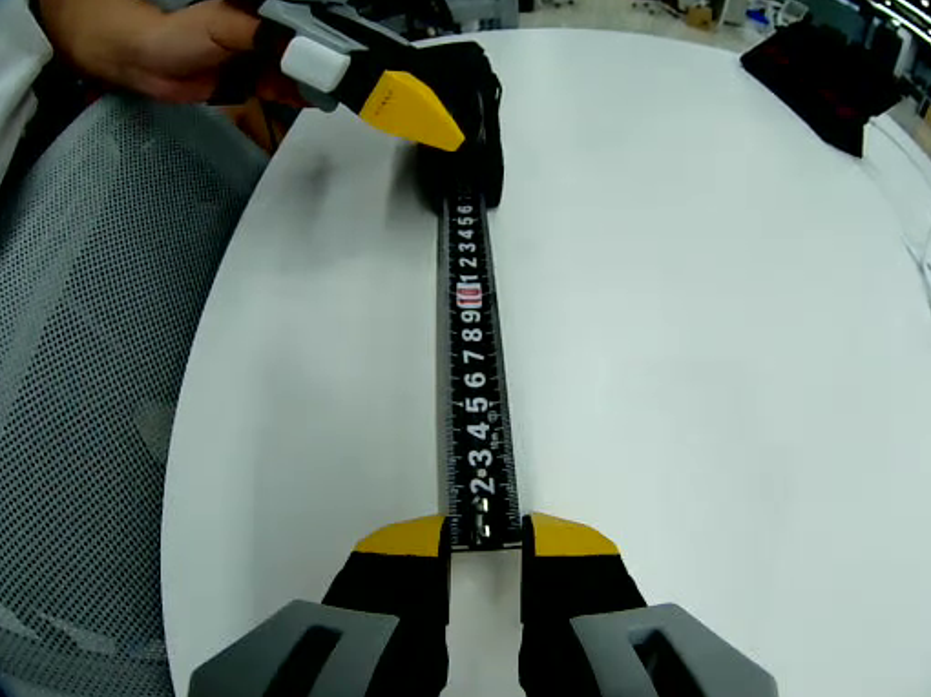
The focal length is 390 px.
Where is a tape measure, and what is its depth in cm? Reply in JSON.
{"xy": [479, 447], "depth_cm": 12.2}
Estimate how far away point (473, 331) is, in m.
0.144
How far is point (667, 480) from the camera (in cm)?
13.4
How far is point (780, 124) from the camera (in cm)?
28.1
